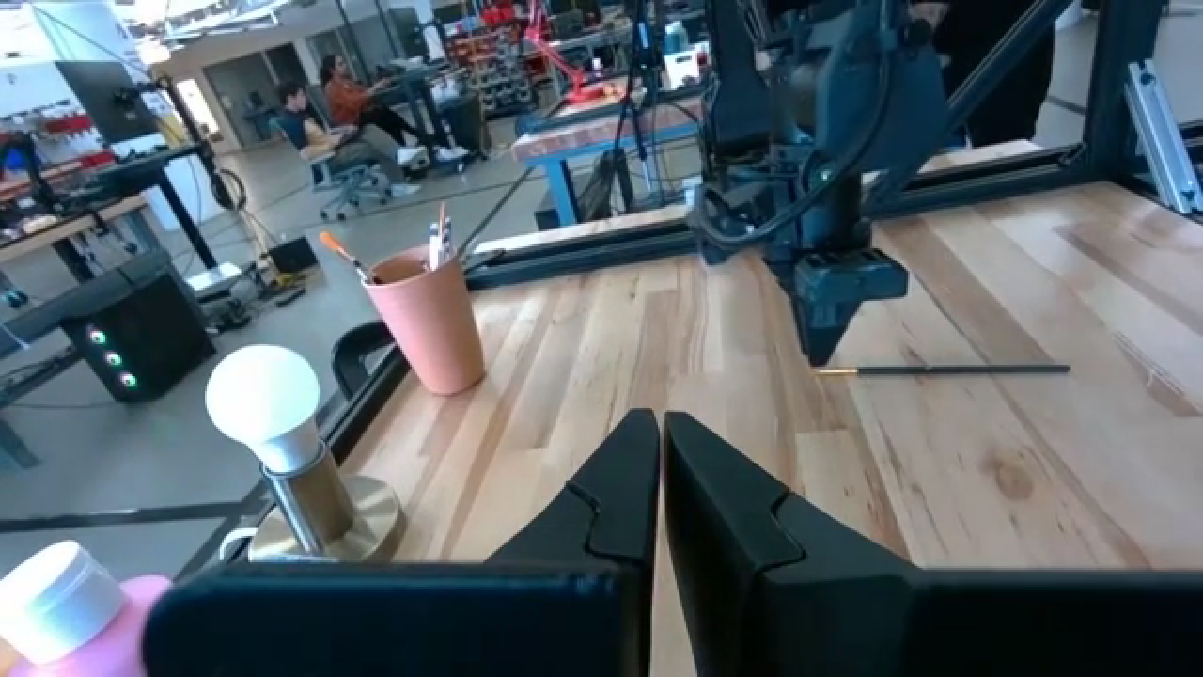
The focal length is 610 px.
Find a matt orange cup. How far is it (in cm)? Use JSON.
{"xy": [420, 299], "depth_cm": 50.7}
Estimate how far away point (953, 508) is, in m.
0.327
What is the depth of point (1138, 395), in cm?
36.4
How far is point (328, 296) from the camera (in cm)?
356.1
